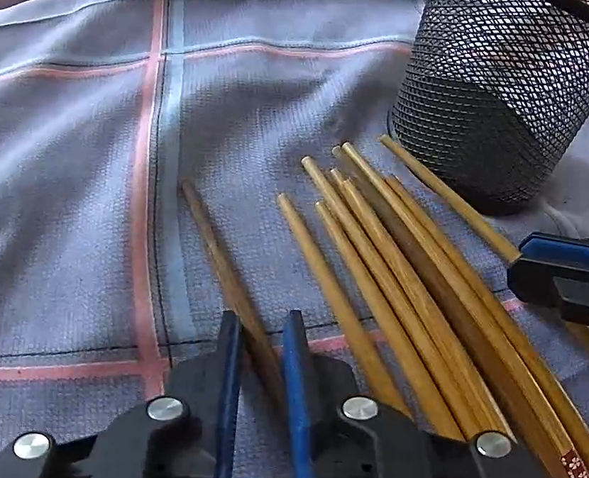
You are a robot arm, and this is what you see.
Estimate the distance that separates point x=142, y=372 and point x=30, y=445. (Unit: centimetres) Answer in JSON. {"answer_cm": 5.3}
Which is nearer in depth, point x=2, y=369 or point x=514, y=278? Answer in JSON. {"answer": "point x=2, y=369"}
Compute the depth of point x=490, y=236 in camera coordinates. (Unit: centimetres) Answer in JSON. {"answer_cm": 15.7}
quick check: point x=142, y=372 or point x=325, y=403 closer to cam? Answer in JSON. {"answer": "point x=325, y=403"}
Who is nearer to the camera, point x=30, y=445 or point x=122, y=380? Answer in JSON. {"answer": "point x=30, y=445"}
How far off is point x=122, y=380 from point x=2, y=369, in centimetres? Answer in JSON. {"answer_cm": 4.0}
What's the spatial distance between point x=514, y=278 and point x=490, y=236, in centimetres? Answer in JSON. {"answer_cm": 2.2}
